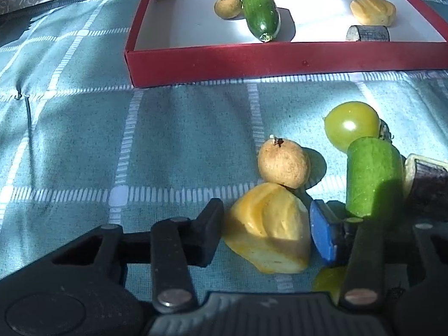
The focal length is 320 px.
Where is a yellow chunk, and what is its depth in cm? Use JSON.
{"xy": [267, 222], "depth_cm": 13.2}
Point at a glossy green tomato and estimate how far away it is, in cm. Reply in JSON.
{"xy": [348, 122], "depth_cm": 18.8}
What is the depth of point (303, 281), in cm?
14.2
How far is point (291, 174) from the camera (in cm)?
16.8
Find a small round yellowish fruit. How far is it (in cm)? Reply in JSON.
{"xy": [227, 6], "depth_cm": 30.1}
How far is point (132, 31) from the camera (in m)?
0.24
